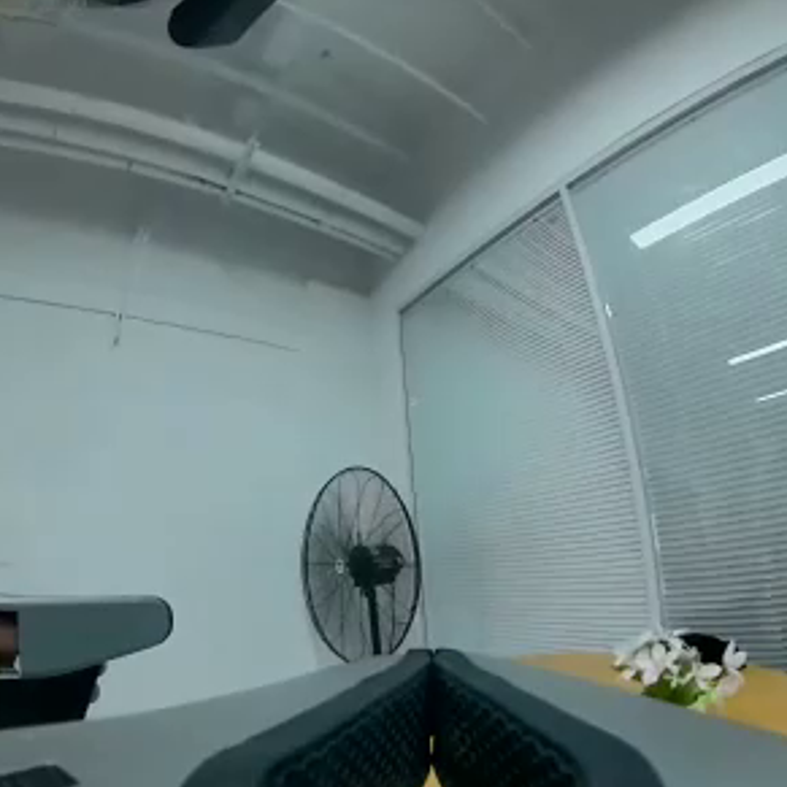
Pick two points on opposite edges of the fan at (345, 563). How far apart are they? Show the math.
Physical size ≈ 47.2 cm
Edge pixels: (301, 563), (417, 563)
Size in pixels = 417 - 301 = 116 px
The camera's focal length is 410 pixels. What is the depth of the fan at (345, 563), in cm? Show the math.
Distance = focal length · physical size / size in pixels = 410 · 47.2 / 116 = 166.8 cm
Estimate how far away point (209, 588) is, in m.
1.533
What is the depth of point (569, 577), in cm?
130.0
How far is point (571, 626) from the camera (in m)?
1.262
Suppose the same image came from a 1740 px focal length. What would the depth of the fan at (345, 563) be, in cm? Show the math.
Distance = focal length · physical size / size in pixels = 1740 · 47.2 / 116 = 708.0 cm
